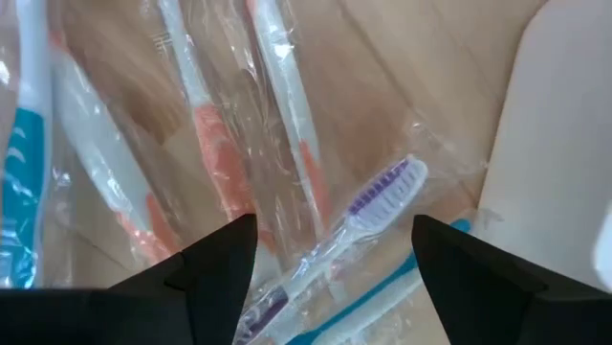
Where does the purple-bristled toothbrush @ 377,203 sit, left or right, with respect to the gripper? The answer is right.
